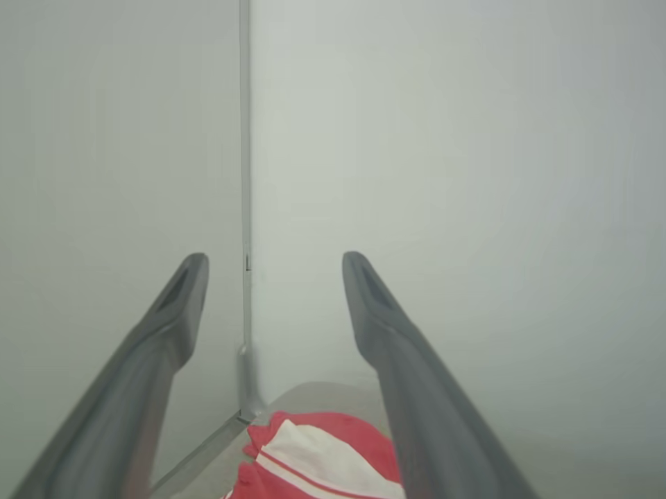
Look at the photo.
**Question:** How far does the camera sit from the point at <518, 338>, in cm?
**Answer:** 60.9 cm

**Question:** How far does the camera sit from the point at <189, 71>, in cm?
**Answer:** 56.5 cm

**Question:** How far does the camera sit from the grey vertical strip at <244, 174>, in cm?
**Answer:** 75.5 cm

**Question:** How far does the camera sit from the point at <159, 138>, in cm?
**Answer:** 53.2 cm

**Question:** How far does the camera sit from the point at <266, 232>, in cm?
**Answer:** 77.4 cm

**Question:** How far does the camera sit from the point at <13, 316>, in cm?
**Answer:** 37.3 cm

